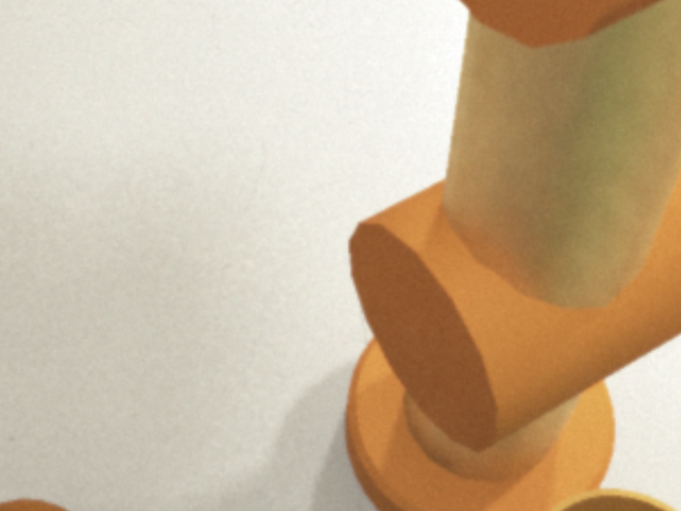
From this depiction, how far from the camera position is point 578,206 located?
0.38 metres

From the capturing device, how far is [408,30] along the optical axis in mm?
771

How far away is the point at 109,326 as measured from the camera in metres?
0.65

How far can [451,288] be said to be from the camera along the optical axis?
0.42 metres

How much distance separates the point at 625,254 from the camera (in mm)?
414

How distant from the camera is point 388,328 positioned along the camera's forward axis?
495 millimetres
